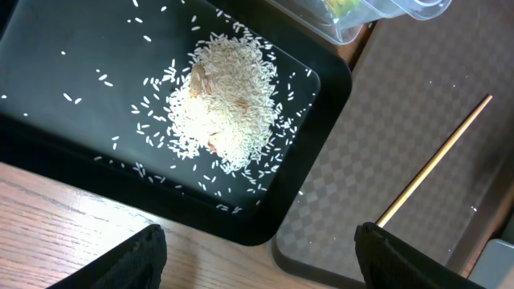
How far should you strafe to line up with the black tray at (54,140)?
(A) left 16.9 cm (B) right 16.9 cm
A
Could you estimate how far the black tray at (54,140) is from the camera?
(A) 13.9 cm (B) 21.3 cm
B
